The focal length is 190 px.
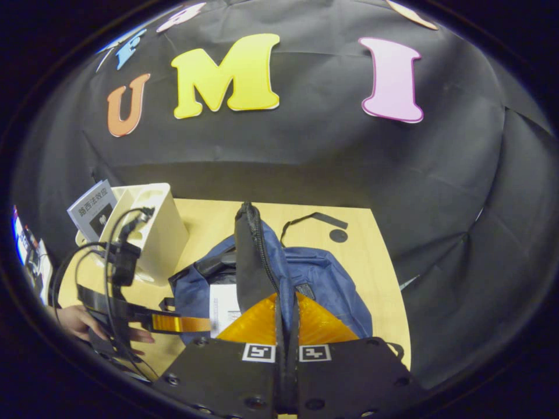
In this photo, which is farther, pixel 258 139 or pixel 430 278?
pixel 430 278

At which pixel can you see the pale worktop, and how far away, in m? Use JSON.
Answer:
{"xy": [364, 256], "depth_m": 0.503}

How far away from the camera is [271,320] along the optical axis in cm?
9.3

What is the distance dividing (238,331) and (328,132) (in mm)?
542

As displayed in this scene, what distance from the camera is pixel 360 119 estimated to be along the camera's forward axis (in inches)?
17.31

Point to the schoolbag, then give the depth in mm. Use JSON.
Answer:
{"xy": [324, 279], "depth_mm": 381}

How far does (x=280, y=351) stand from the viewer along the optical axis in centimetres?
6.2

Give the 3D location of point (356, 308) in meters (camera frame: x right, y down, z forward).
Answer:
(0.157, 0.223, 0.317)

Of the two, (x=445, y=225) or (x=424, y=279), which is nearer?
(x=445, y=225)

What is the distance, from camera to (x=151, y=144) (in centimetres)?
58.5

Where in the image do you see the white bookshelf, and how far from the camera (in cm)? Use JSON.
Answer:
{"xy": [158, 227], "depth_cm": 39.2}

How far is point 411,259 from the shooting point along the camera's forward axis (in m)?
0.679

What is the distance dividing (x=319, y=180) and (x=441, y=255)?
2.165 feet

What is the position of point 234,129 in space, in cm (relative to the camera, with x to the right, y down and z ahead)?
(-13.7, -28.0, 53.0)

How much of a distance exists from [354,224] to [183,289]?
56.2cm

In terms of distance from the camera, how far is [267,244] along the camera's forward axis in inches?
6.24

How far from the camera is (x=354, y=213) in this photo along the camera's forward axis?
665mm

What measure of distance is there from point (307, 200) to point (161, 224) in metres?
0.489

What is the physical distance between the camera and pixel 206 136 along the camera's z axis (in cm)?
55.6

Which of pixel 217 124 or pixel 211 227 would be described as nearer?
pixel 217 124
